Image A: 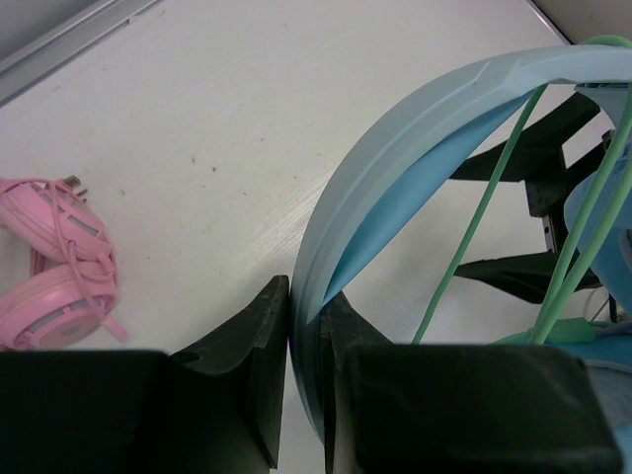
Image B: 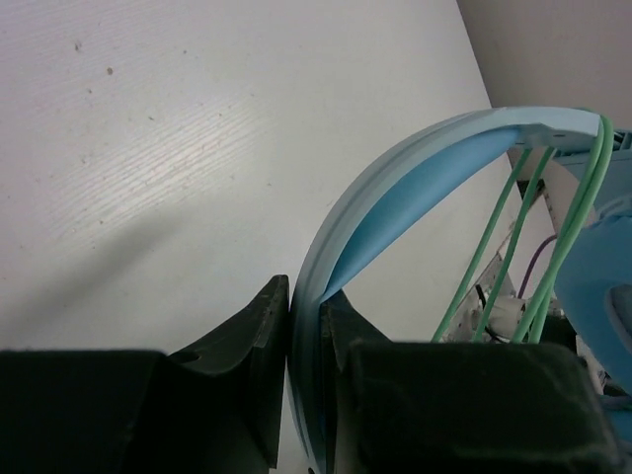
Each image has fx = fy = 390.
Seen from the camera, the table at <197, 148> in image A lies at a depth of 0.466 m.
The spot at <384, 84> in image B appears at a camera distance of 0.510 m.
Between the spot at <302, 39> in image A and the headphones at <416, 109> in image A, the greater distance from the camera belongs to the spot at <302, 39> in image A.
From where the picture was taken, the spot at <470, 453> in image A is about 0.029 m away.
